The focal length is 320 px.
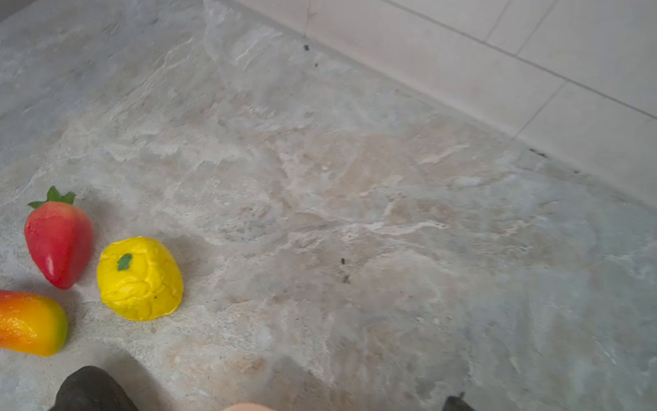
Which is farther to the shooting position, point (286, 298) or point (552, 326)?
point (552, 326)

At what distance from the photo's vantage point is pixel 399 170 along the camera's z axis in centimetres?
39.0

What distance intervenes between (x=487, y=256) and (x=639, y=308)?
0.145 m

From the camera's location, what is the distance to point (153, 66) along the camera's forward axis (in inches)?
16.10

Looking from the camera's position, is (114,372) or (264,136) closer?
(114,372)

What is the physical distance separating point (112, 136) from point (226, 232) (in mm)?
183

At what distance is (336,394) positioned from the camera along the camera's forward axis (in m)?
0.268

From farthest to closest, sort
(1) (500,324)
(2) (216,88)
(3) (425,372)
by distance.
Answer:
(2) (216,88)
(1) (500,324)
(3) (425,372)

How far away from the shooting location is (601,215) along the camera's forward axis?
0.407 meters

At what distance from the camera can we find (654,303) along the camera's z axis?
36.4 cm

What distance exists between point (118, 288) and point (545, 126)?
0.479 meters

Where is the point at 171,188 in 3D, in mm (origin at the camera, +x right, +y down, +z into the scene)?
(-171, -17, 330)

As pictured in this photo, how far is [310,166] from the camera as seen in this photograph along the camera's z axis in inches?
14.68

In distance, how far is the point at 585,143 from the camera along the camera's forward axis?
0.416 m

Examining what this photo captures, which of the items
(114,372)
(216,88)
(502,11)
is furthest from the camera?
(216,88)

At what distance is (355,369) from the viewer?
28.1 centimetres

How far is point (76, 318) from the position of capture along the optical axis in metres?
0.256

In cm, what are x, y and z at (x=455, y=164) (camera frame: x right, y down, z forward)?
(14.4, -4.4, 40.8)

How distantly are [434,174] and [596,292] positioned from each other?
0.185 m

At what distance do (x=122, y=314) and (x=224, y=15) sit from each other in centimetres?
42.6

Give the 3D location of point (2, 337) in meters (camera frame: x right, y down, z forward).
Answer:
(-0.255, 0.096, 0.211)

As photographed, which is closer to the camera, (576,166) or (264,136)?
(264,136)

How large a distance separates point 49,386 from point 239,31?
1.496 feet
